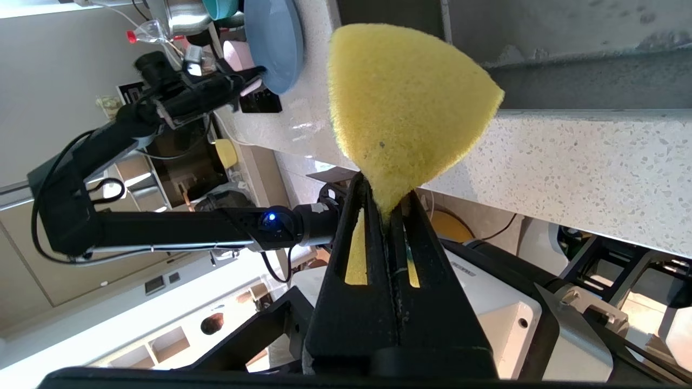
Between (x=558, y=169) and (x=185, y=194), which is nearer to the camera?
(x=558, y=169)

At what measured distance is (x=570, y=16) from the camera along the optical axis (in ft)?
1.40

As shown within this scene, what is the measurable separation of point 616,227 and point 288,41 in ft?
1.79

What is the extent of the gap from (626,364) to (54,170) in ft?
2.46

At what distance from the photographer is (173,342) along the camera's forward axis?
11.933ft

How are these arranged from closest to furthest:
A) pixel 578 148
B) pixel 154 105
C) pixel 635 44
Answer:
pixel 578 148, pixel 635 44, pixel 154 105

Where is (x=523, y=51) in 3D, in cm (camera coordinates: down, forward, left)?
(-20.5, 49.0, -25.0)

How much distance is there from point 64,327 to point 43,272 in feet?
1.69

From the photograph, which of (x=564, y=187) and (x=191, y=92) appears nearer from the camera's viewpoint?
(x=564, y=187)

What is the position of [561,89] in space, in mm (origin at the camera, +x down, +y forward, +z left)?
(-107, 347, -217)

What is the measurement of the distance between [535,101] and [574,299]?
29.9 centimetres

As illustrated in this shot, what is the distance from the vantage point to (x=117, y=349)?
3.13 meters

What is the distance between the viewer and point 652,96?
0.26 metres

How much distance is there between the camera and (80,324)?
2995 mm

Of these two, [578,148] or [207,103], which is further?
[207,103]

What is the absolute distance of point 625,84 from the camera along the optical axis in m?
0.31

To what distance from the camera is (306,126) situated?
0.71m

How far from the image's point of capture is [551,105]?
31.1 centimetres

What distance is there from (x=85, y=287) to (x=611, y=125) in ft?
13.47

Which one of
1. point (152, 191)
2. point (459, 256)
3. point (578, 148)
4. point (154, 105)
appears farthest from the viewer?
point (152, 191)

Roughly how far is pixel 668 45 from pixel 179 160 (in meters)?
1.45

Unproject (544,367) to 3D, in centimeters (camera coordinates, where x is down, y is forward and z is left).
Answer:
(19.4, 38.6, -22.1)

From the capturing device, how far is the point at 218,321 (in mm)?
3607
